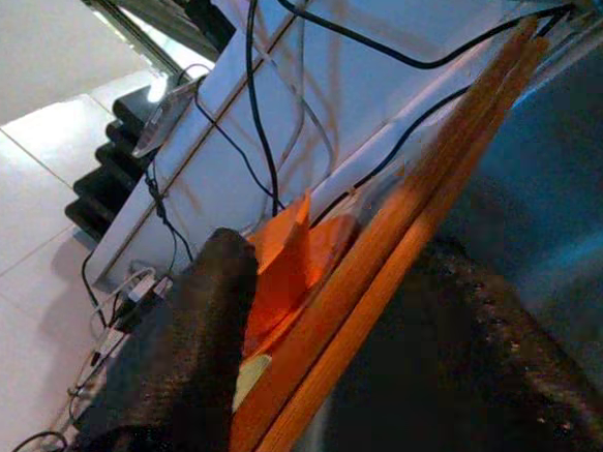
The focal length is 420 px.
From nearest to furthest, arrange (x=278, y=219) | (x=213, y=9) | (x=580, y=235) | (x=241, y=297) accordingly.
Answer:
(x=241, y=297) < (x=580, y=235) < (x=278, y=219) < (x=213, y=9)

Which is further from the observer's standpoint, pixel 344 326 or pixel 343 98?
pixel 343 98

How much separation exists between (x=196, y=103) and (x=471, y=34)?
0.327 meters

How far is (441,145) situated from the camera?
0.116 meters

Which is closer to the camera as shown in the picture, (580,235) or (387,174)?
(580,235)

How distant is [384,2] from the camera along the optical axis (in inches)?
15.45

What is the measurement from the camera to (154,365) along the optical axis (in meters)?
0.061

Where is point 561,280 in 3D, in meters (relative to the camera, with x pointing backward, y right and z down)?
(-0.367, 0.233, 0.049)

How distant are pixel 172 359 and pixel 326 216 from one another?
18.64 inches

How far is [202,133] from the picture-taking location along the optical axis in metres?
0.558

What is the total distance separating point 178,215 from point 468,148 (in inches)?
24.42

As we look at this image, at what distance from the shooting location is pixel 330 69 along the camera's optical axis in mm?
443

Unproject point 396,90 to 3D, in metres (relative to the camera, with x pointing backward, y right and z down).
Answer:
(-0.433, 0.100, -0.143)

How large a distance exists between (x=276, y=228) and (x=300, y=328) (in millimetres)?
333

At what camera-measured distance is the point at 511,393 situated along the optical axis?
63 millimetres

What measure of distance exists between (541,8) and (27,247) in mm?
924

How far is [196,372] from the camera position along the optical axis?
0.062 meters

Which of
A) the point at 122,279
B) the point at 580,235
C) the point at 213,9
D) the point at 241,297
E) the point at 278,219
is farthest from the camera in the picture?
the point at 122,279

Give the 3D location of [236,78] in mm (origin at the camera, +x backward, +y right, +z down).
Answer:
(-489, -77, -176)

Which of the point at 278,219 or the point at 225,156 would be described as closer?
the point at 278,219

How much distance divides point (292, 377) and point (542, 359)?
0.148 ft

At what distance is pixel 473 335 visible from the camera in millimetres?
72

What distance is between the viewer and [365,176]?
499 mm
